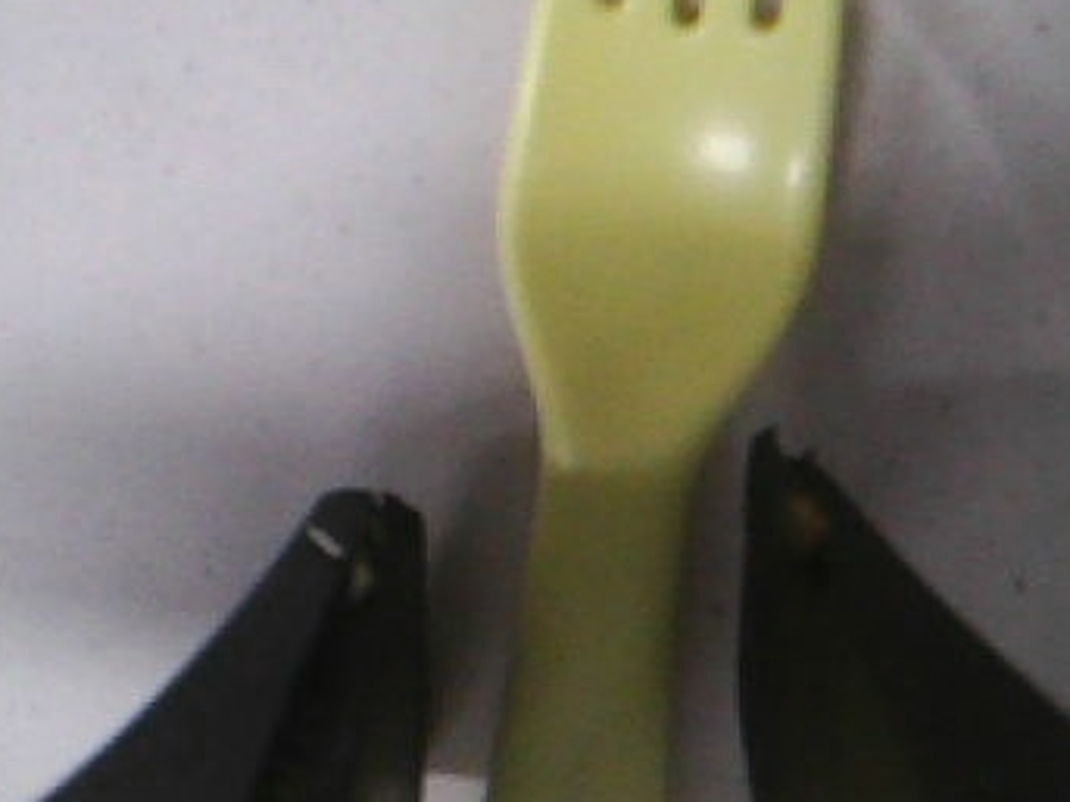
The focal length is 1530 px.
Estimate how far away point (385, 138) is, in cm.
13.2
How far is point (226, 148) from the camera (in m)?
0.133
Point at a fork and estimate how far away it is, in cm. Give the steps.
Pixel: (662, 188)
Endpoints: (512, 318), (772, 347)
Apparent size = sqrt((772 - 512)^2 + (347 - 318)^2) = 262 px
True size ≈ 2.1 cm
Distance from the camera = focal length * true size / apparent size = 1530 * 2.1 / 262 = 12.3 cm
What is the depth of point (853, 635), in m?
0.087
